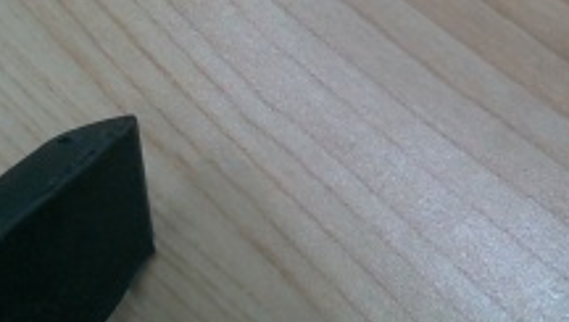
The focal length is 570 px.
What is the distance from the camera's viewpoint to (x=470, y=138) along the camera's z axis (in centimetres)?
9.9

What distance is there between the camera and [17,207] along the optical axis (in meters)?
0.07

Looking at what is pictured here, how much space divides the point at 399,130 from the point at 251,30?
0.04 m

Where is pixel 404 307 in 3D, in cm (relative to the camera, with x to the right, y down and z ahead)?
(1.9, 2.3, 9.1)

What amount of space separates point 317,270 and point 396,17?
0.05m

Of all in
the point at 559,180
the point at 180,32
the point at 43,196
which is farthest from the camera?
the point at 180,32

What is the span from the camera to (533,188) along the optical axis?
0.09 metres

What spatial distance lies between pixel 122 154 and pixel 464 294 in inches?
2.18

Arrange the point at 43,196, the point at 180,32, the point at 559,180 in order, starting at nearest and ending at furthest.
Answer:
the point at 43,196 < the point at 559,180 < the point at 180,32

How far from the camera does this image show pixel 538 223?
9.2cm

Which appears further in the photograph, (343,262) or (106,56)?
(106,56)

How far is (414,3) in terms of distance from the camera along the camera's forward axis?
4.38 inches

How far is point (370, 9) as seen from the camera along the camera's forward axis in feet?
0.37

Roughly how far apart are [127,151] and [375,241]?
41 millimetres

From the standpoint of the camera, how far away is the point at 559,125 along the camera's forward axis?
0.10m

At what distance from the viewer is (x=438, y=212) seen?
9.5 centimetres

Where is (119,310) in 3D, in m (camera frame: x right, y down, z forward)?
(-0.025, 0.023, 0.098)

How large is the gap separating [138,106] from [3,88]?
2.7 centimetres

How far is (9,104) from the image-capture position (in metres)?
0.12

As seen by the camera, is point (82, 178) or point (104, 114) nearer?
point (82, 178)

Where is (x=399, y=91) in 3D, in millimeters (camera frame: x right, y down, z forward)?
(21, -13, 105)

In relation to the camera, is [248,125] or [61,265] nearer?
[61,265]
